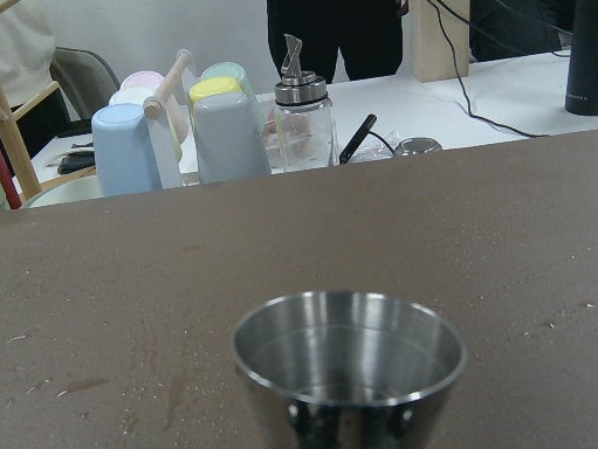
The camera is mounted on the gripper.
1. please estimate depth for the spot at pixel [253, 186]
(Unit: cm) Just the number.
47.5
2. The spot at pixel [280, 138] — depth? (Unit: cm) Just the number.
54.6
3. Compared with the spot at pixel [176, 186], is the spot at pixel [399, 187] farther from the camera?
no
